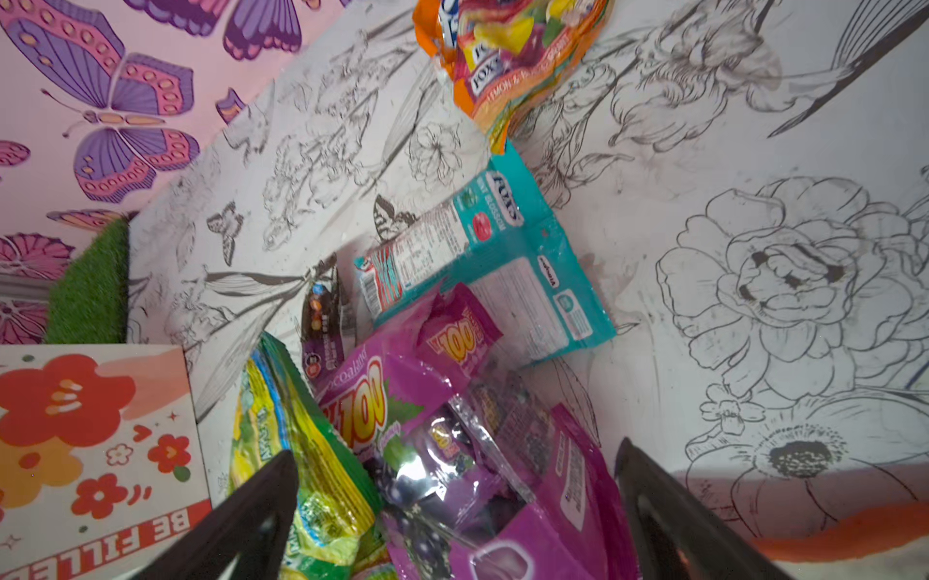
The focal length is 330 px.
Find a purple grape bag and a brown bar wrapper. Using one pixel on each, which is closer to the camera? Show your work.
Purple grape bag: pixel (478, 451), depth ≈ 13.9 cm
Brown bar wrapper: pixel (321, 322), depth ≈ 27.7 cm
Compare the depths: 13.9 < 27.7
Answer: purple grape bag
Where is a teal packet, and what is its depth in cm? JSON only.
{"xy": [502, 260], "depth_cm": 20.5}
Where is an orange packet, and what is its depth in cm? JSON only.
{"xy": [507, 60], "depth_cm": 21.2}
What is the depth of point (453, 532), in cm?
14.6
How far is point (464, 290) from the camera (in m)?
0.20
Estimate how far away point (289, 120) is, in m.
0.40
